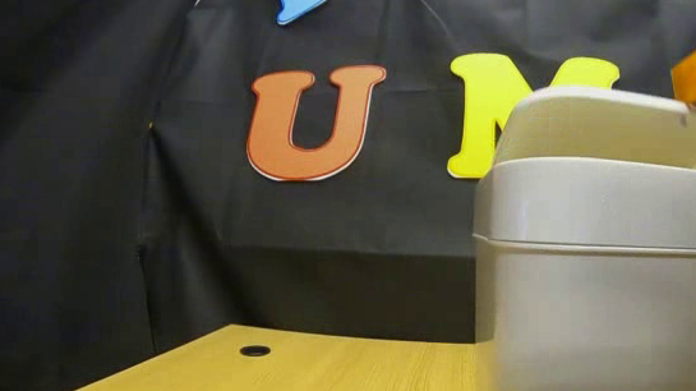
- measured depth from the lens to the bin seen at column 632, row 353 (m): 0.130
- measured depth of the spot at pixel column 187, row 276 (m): 0.860
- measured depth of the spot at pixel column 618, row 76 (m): 0.673
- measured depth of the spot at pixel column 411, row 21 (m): 0.840
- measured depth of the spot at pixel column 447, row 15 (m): 0.817
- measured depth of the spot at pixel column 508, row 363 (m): 0.153
